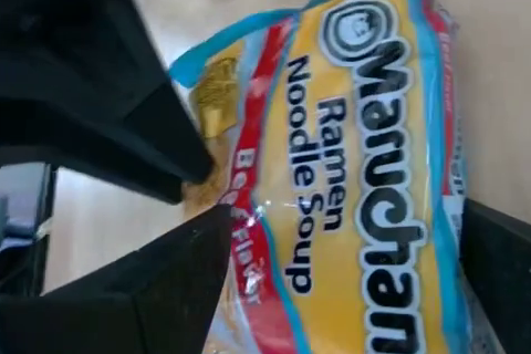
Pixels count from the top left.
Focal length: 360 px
What move in the gripper's own frame would carry the fingertips to the ramen packet, in cm?
0.8 cm to the left, 4.0 cm up, 1.0 cm forward
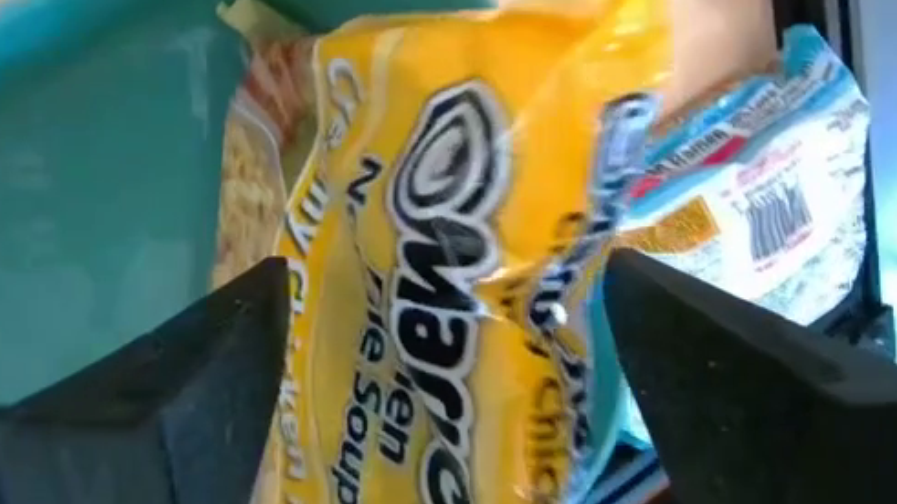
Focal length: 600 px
What move in the gripper's own frame would carry the fingertips to the yellow Maruchan packet, in cm?
0.6 cm to the right, 3.5 cm up, 2.4 cm back
